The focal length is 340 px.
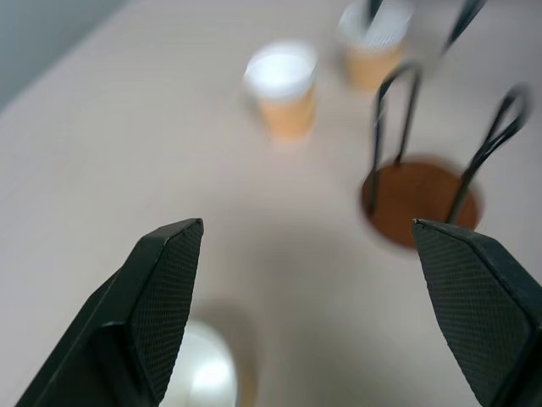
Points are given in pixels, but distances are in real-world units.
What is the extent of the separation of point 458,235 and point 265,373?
0.22 m

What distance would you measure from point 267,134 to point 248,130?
0.085 feet

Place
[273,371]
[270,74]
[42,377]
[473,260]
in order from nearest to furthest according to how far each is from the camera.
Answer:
[42,377]
[473,260]
[273,371]
[270,74]

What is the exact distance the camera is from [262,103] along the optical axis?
342 mm

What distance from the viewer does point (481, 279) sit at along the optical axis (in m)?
0.07

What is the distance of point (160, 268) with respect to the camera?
70 millimetres

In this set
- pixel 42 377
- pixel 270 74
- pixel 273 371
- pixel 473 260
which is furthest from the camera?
pixel 270 74

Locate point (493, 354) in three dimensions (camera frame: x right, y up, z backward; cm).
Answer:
(4.5, -3.0, -6.7)

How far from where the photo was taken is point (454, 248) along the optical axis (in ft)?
0.27

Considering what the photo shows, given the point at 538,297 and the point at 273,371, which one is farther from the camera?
the point at 273,371

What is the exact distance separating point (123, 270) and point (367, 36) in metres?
0.37

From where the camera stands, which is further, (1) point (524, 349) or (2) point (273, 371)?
(2) point (273, 371)

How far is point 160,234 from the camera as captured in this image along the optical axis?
8.1 cm

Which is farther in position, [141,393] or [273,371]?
[273,371]

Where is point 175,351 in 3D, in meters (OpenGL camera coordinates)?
(-0.023, -0.035, -0.079)

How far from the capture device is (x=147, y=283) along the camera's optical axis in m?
0.06

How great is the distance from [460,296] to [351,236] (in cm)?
23.1

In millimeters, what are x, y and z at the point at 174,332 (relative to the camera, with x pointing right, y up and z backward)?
(-23, -30, -78)

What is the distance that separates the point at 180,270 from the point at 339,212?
0.841 feet

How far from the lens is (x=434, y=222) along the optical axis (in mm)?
96

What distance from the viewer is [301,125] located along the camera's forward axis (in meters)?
0.37

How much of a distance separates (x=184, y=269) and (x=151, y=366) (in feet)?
0.09

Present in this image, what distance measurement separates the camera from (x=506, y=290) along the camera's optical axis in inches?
2.50
